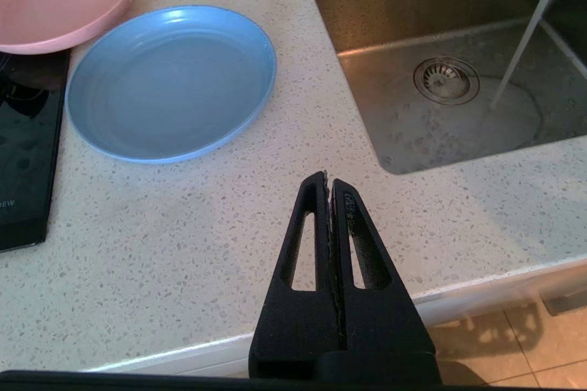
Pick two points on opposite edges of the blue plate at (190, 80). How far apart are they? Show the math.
Real size ≈ 20.8 cm
Edges: (66, 107), (276, 63)
Size in the image = √((276 − 66)² + (107 − 63)²) = 215 px
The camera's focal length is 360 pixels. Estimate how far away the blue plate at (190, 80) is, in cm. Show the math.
Distance = focal length × real size / size in the image = 360 × 20.8 / 215 = 34.8 cm
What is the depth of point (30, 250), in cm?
28.8
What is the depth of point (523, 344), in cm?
87.2
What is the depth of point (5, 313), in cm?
26.6
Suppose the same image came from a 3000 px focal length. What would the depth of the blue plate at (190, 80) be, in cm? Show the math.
Distance = focal length × real size / size in the image = 3000 × 20.8 / 215 = 290.2 cm
